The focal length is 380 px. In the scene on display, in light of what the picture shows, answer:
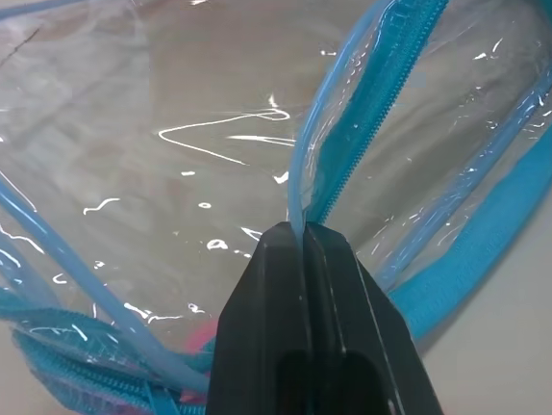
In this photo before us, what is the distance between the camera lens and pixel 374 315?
0.206 feet

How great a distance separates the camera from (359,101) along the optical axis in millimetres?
88

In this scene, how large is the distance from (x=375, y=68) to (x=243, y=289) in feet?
0.19

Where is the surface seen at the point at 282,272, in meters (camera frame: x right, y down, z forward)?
(0.001, 0.012, 0.070)

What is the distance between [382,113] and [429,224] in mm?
53

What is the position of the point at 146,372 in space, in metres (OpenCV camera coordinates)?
(-0.028, 0.036, 0.081)

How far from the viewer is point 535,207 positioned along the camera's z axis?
0.12m

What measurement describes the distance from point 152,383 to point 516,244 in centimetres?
11.5

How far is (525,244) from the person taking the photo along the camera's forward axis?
121 millimetres

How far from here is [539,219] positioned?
124mm

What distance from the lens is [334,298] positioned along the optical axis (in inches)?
2.50

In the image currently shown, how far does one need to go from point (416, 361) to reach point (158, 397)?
0.05m

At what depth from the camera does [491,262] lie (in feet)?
0.39

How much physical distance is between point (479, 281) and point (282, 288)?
0.263ft

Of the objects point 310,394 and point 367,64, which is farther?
point 367,64

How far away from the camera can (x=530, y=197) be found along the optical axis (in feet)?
0.41

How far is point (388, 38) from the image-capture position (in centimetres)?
8.6

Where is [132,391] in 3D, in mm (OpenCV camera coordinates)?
(-31, 40, 81)

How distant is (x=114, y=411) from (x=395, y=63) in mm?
101
